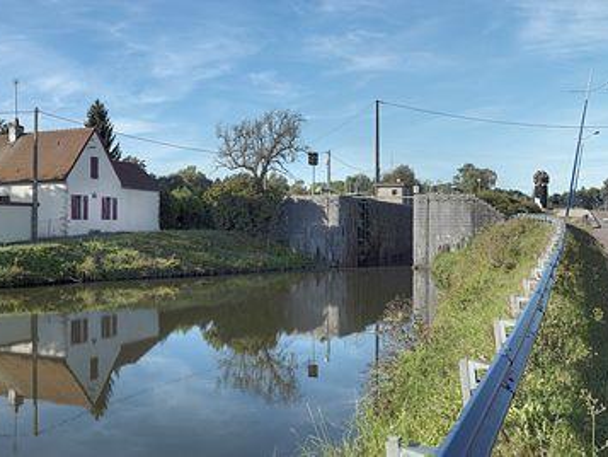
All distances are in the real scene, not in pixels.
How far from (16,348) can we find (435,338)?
31.3ft

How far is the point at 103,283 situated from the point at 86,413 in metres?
18.9

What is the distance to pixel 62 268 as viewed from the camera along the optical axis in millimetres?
28121

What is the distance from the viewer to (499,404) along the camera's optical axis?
11.0 ft

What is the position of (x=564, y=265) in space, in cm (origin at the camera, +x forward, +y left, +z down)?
(1480, -536, 76)

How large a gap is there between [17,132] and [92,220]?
8.21m

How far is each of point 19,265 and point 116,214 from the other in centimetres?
1204

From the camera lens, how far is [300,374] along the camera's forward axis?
1333cm

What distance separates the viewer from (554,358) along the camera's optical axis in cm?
692

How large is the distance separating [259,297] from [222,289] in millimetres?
2793

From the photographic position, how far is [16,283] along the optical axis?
87.0ft

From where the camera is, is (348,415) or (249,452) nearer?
(249,452)

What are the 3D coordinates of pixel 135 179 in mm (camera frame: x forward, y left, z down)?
(40523, 9794, -2810)

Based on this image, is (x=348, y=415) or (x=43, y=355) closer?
(x=348, y=415)

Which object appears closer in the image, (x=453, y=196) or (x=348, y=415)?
(x=348, y=415)

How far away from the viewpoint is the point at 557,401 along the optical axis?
5.28 meters

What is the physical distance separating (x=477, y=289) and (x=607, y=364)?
8.65m

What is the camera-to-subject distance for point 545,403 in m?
5.22

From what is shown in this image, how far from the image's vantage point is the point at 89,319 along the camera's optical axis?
1956 centimetres

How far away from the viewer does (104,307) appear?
21954 mm

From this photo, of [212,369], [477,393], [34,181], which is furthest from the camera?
[34,181]

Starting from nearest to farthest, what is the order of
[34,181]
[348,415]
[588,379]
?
1. [588,379]
2. [348,415]
3. [34,181]

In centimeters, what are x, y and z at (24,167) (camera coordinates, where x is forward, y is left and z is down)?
(3687, 1484, -321)
